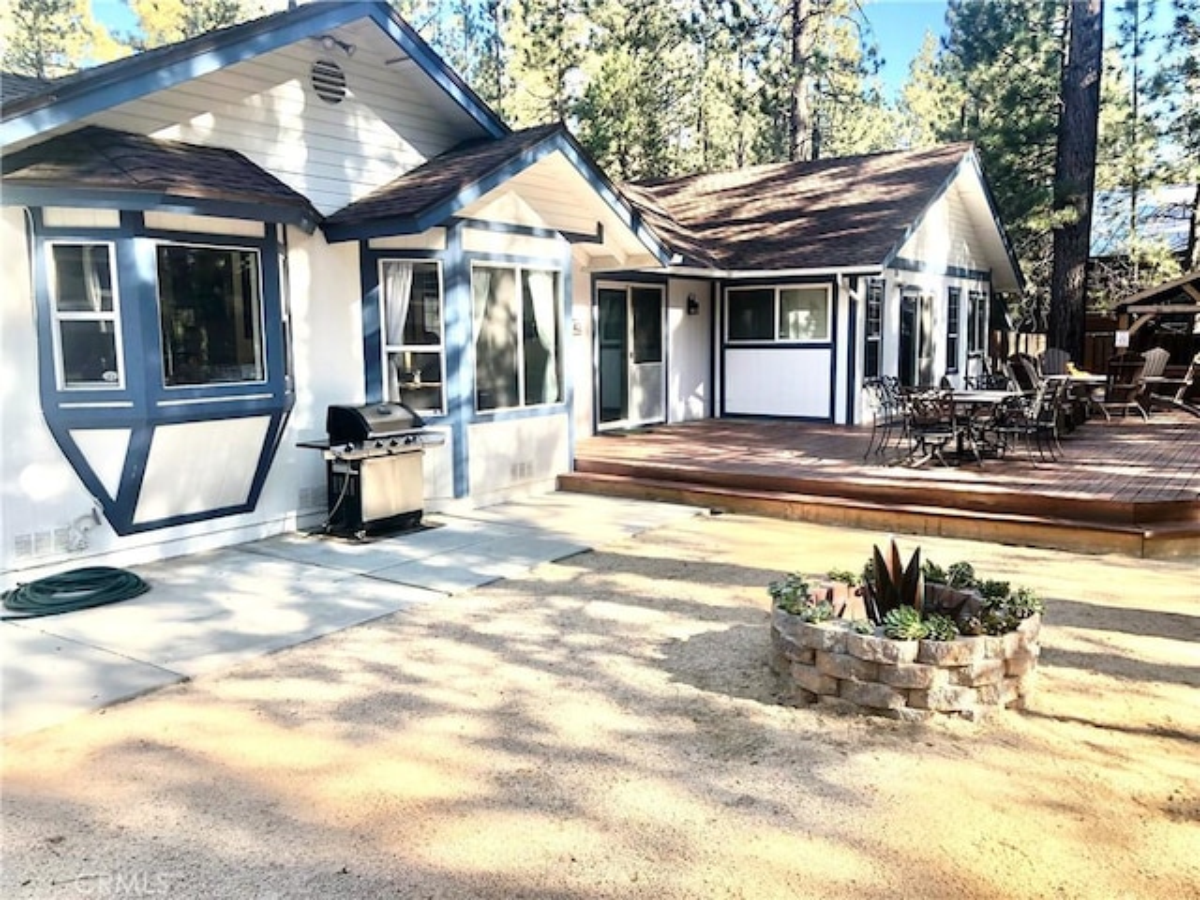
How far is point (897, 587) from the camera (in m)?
4.309
